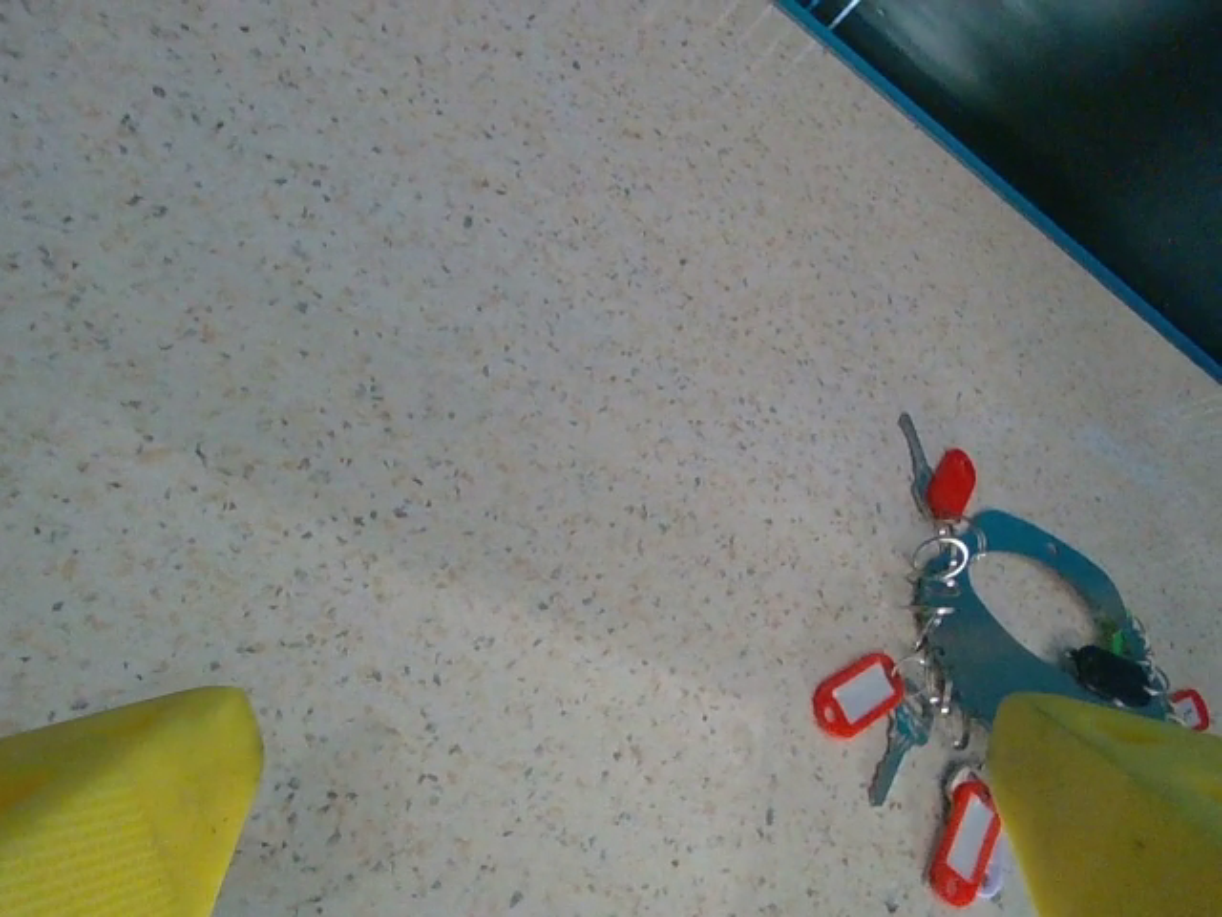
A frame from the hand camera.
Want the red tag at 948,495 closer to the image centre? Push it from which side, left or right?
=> Right
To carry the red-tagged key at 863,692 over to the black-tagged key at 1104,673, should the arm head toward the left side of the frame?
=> No
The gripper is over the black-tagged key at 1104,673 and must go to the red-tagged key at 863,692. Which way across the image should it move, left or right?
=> Left
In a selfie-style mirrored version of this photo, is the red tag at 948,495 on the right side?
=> No
